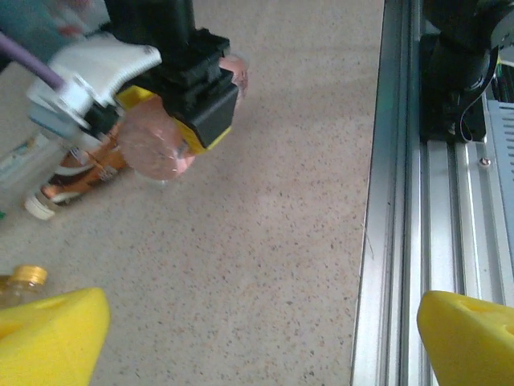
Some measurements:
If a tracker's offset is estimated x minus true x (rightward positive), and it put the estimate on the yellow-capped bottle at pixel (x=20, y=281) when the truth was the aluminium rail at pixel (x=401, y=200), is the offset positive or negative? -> negative
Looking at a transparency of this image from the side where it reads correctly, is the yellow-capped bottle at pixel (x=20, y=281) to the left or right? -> left
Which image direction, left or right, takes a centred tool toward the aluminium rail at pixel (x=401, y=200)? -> right
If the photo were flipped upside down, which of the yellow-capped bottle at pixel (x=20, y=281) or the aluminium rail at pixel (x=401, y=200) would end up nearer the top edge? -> the yellow-capped bottle
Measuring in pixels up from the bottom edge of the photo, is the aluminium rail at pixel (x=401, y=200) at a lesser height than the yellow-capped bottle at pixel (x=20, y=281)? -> no
